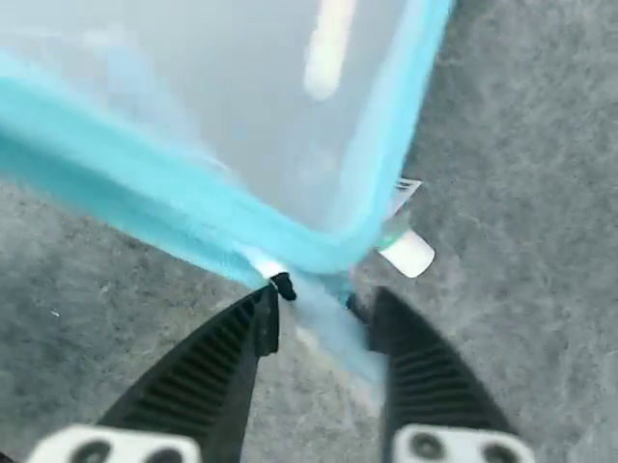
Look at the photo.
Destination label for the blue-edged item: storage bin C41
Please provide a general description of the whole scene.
A gripper with dark fingers is positioned at the corner of a translucent item with light blue edging, above a mottled grey surface. A small tube-like item with a white cap lies partly hidden beneath the blue edge.

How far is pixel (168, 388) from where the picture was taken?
about 89 millimeters

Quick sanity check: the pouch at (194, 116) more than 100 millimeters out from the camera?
yep

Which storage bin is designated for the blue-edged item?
Storage bin C41

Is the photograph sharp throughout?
No, parts of the photograph are blurred, notably the gripper and the blue edging.

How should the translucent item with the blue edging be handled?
It should be held gently by its blue edge and moved slowly, so that the item beneath it is not dragged along.

